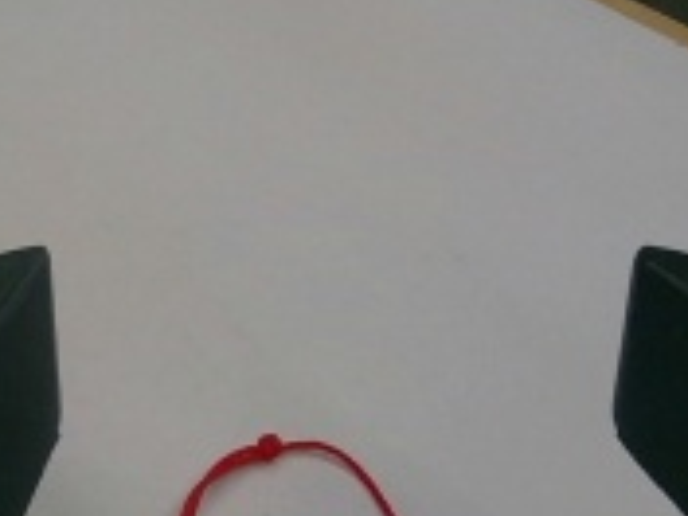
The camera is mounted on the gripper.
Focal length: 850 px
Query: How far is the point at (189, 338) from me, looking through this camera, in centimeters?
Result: ~18.5 cm
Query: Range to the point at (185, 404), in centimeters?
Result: ~17.1 cm
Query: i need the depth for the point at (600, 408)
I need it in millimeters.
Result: ~212 mm
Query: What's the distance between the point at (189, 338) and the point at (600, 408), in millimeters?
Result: ~101 mm
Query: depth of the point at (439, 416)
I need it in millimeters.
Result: ~192 mm
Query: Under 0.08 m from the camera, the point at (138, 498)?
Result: no
